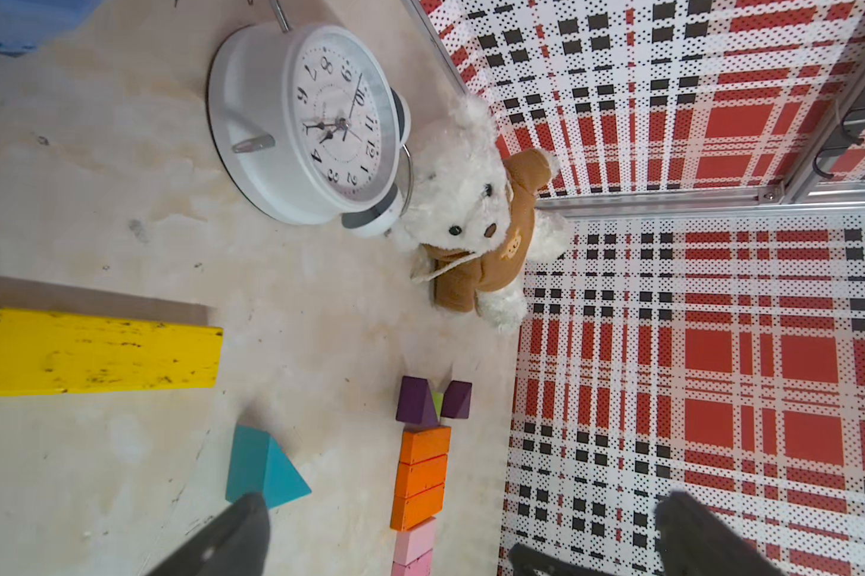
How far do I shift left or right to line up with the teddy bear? right 1.5 cm
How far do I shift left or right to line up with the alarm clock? left 8.7 cm
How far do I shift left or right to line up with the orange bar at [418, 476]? left 4.4 cm
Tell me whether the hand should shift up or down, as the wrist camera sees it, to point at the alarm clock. up
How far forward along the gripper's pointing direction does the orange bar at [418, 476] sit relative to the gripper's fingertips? about 22.4 cm
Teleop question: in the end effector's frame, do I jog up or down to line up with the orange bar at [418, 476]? down
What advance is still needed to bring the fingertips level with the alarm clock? about 18.2 cm
